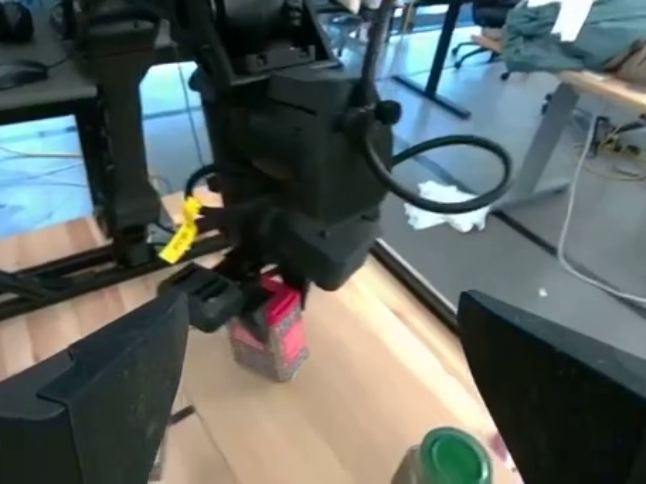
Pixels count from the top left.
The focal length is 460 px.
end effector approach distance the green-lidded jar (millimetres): 117
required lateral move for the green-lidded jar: right
